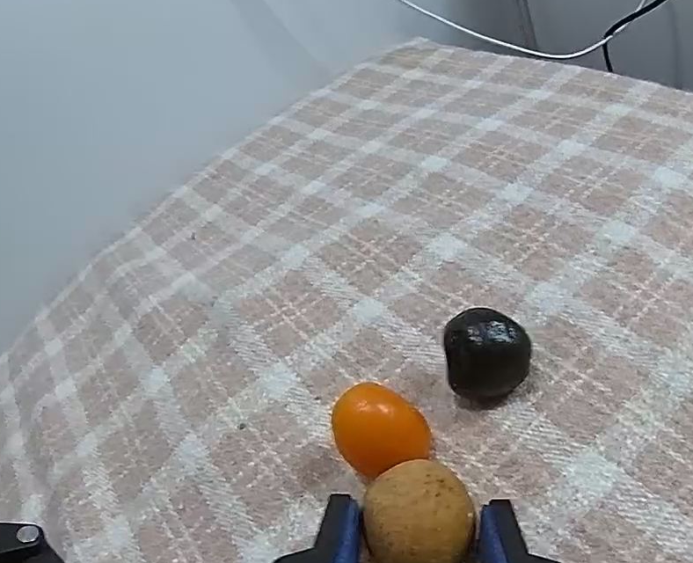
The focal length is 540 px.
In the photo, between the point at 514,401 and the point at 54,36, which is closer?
the point at 514,401

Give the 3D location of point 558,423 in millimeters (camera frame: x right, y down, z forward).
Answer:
(55, 36, 131)

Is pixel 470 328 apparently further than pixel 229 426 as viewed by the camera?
No

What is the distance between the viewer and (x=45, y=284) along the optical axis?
1.046 feet

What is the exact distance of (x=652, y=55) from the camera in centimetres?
37.7

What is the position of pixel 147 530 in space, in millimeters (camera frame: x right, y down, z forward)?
(-67, 77, 154)

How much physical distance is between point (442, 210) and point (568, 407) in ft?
0.343

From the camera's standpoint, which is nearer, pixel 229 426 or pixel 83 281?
pixel 229 426

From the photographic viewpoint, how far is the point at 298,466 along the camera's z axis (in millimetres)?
151

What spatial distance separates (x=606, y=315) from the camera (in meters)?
0.149

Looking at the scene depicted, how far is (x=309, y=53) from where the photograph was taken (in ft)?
1.210

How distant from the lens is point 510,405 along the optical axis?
0.461 ft

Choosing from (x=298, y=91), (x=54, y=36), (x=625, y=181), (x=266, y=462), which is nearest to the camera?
(x=266, y=462)

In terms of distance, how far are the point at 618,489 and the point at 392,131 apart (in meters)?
0.219

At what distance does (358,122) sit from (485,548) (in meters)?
0.256

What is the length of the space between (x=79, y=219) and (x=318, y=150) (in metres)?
0.160

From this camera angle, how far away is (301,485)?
0.479ft

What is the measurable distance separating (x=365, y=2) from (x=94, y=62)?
0.654 feet

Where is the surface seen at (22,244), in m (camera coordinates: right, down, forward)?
(-0.206, -0.032, 0.301)

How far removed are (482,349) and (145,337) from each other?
156mm

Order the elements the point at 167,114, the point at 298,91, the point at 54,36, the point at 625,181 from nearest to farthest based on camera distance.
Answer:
1. the point at 625,181
2. the point at 54,36
3. the point at 167,114
4. the point at 298,91

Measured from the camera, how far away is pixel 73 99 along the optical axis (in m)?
0.291

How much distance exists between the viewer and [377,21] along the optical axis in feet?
1.273
